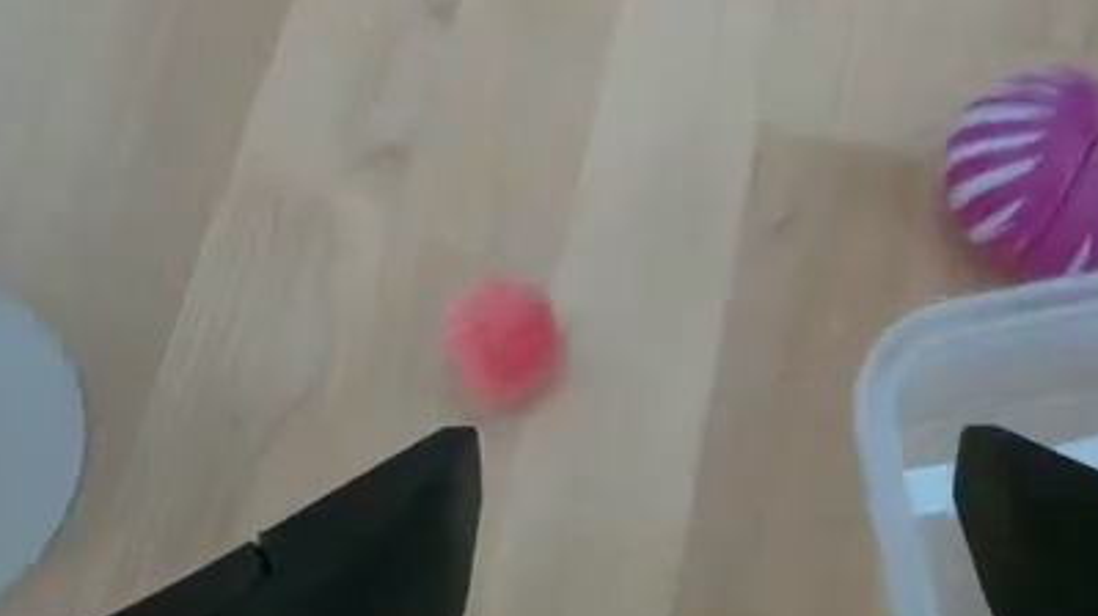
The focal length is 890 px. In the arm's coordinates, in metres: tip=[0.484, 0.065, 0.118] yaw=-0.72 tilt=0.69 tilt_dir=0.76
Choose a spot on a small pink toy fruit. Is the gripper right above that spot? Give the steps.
Small pink toy fruit: pixel (1058, 158)
Where the gripper would land: (656, 552)
Error right in the picture: about 0.096 m
Error up in the picture: about 0.091 m
Picture right, in the arm's axes = (cos(yaw), sin(yaw)) = (cos(-0.72), sin(-0.72)) = (0.752, -0.659)
Picture up, in the arm's axes = (-sin(yaw), cos(yaw)) = (0.659, 0.752)
Move = error right * picture right + error up * picture up = 0.096 * (0.752, -0.659) + 0.091 * (0.659, 0.752) = (0.132, 0.005) m
New position = tip + move = (0.484, 0.065) + (0.132, 0.005) = (0.616, 0.070) m
Length of the move = sqrt(0.132^2 + 0.005^2) = 0.132 m
Lined up (within 0.02 m)? 0.132 >= 0.02, so no
